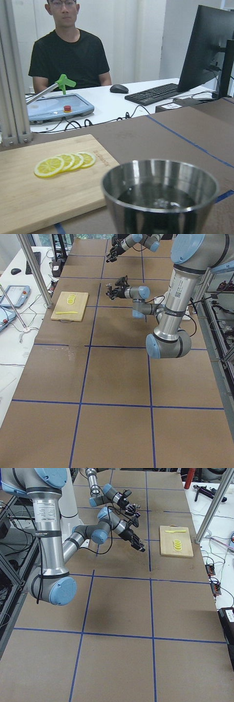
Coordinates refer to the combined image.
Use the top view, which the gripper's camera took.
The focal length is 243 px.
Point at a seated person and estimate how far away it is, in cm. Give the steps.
Position in the image: (70, 52)
Edge pixels: (33, 47), (100, 40)
Span in pixels = sqrt((100 - 33)^2 + (47 - 40)^2) = 67 px
Physical span: about 43.1 cm
Distance from the camera = focal length * physical span / span in pixels = 243 * 43.1 / 67 = 156.3 cm
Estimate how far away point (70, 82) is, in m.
1.238
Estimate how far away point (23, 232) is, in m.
0.359
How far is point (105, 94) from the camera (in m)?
1.328
